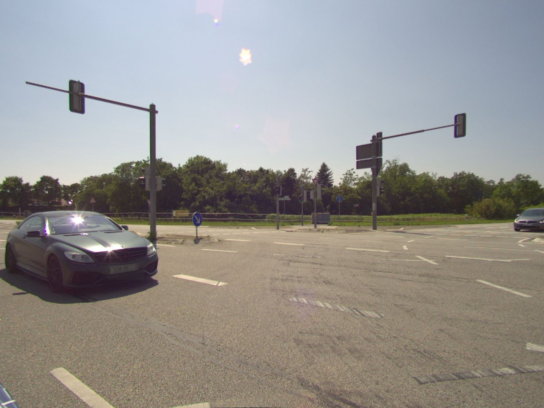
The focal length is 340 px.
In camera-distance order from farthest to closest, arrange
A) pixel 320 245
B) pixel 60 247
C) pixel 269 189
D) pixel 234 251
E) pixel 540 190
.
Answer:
1. pixel 269 189
2. pixel 540 190
3. pixel 320 245
4. pixel 234 251
5. pixel 60 247

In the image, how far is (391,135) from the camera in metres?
22.9

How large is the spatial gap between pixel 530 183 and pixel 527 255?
63.6 metres

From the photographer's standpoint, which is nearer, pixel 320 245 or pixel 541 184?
pixel 320 245

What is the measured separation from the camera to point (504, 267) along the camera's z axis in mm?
7879

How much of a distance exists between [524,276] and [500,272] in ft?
1.32

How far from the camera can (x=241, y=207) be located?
72.7m

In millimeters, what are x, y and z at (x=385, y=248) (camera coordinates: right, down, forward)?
(3765, 1449, 11655)

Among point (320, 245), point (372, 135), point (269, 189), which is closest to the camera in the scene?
point (320, 245)

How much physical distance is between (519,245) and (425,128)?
10.8 metres

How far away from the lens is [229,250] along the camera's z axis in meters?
11.3

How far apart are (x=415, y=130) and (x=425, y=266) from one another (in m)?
16.2

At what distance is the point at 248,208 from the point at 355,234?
2187 inches

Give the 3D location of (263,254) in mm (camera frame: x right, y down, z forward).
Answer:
(-281, 1493, 10312)

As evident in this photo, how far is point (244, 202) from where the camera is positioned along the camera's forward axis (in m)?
74.0

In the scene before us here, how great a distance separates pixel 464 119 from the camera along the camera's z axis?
68.0 feet

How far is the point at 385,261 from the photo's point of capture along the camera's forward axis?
8.77 m

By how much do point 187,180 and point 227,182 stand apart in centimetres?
895

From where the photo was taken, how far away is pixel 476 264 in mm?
8296

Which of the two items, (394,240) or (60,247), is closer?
(60,247)

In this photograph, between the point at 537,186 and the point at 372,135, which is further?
the point at 537,186

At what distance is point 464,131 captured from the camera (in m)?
20.7

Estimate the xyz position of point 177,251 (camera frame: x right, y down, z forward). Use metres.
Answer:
(-3.18, 1.56, 11.26)
